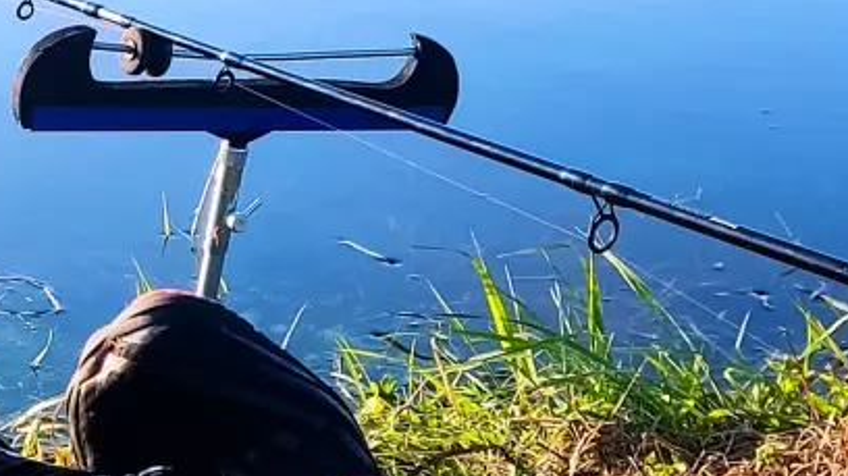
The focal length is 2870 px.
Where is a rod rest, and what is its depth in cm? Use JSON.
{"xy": [221, 94], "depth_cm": 134.3}
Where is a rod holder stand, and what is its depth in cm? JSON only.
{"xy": [217, 219], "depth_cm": 138.7}
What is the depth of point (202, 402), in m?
1.335
